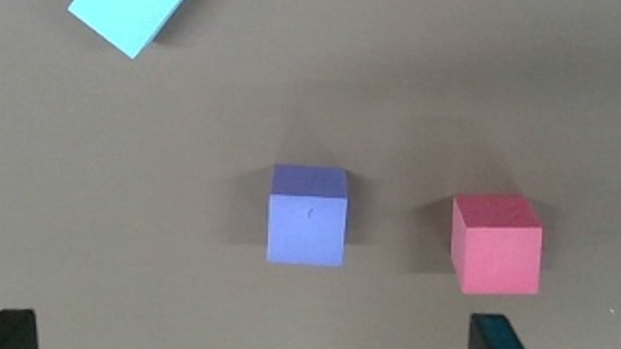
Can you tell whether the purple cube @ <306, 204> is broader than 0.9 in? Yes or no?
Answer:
Yes.
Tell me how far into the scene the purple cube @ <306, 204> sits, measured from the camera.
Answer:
22.5 in.
